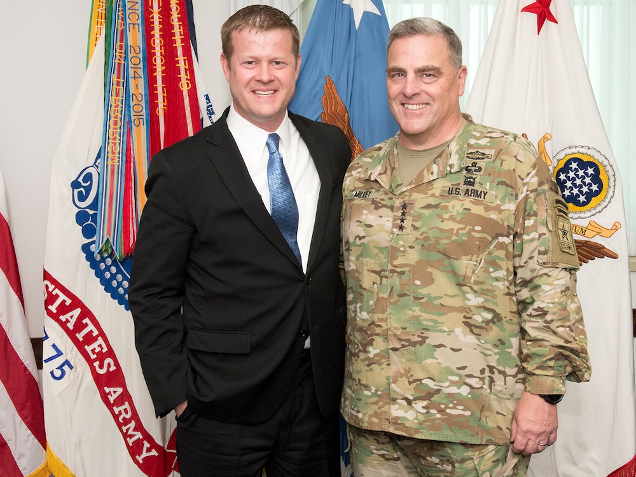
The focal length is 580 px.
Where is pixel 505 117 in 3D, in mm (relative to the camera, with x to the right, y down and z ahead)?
(672, -434, 2065)

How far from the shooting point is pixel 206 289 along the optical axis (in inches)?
59.3

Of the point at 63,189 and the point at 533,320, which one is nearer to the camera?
the point at 533,320

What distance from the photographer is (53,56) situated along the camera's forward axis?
2.25 metres

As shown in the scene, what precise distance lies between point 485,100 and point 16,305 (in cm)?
180

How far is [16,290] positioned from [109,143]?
63cm

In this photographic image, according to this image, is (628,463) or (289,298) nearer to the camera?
(289,298)

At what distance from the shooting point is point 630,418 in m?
2.05

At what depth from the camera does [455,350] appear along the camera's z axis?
1.38 meters

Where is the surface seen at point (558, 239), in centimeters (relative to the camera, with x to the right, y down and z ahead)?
(56, 0, 132)

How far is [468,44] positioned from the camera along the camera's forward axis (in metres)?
2.40

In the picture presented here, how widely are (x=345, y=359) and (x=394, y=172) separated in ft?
1.76

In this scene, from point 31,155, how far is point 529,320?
6.29 ft

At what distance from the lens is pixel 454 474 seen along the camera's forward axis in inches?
54.2

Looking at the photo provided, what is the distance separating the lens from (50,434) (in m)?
1.99

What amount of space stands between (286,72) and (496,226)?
2.20ft

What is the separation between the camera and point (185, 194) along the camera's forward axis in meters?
1.48

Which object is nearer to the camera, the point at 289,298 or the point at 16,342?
the point at 289,298

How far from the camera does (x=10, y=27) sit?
7.33 feet

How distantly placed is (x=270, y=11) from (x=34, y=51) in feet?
3.91

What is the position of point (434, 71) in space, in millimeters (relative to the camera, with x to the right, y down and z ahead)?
(291, -418, 1452)
